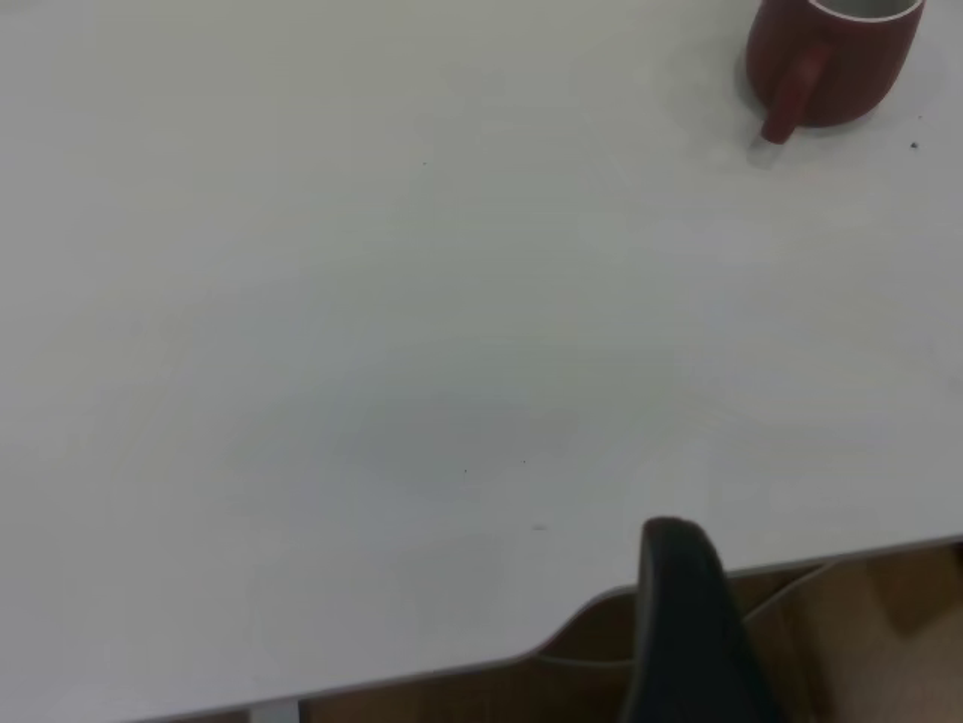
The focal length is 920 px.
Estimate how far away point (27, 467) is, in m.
0.487
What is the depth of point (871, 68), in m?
0.518
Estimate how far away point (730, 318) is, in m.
0.519
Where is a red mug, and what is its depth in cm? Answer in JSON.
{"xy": [832, 61], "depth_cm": 51.2}
